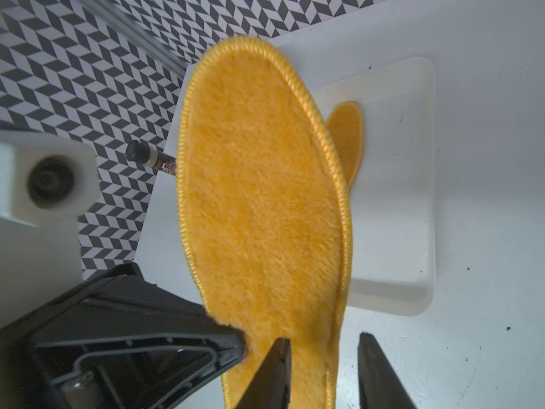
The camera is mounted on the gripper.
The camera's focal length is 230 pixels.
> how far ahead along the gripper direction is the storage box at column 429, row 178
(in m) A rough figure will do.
Still 0.20 m.
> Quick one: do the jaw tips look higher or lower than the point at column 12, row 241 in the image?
The jaw tips are lower in the image.
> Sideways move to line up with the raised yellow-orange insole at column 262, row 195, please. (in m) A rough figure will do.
Roughly 0.02 m to the left for the raised yellow-orange insole at column 262, row 195.
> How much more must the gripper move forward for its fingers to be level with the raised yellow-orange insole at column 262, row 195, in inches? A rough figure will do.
Around 1 in forward.
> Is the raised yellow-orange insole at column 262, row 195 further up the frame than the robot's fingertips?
Yes.
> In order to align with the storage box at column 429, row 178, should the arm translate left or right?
My answer: right.
